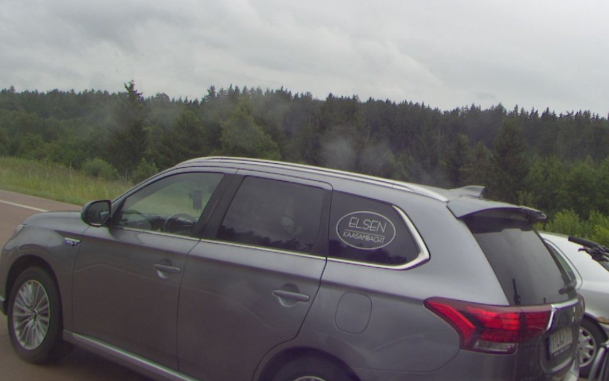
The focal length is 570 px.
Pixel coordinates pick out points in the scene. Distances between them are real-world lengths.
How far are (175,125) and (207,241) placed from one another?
74.8 meters

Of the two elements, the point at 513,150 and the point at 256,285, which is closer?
the point at 256,285

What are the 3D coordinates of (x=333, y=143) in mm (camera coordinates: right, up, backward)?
(3232, 4821, -62045)

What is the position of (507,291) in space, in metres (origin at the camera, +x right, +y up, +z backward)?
(0.91, -0.43, -2.45)

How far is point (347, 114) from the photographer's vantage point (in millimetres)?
61837

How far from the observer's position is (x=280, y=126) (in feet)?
235

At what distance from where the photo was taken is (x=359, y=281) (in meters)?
2.70

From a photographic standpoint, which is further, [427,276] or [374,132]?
[374,132]

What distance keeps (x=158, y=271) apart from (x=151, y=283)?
0.10 m

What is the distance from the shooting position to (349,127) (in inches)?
2423

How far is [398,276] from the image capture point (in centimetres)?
274

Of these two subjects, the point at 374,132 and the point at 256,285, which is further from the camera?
the point at 374,132

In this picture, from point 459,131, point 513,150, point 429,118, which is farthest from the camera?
point 459,131

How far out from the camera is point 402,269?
2733 mm

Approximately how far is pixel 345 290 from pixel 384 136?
190 feet

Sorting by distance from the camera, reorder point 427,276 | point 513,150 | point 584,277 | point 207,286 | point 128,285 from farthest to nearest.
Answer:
point 513,150, point 128,285, point 207,286, point 427,276, point 584,277

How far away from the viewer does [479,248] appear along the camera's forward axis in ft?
8.49

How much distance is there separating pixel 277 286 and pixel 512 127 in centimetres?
5176

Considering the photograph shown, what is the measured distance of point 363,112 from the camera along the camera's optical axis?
55573 mm

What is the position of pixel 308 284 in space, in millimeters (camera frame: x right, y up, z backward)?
(22, -458, -2917)

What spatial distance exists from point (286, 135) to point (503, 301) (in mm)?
70208

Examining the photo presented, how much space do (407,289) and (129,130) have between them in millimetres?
77335

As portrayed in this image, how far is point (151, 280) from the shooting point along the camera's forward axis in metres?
3.70
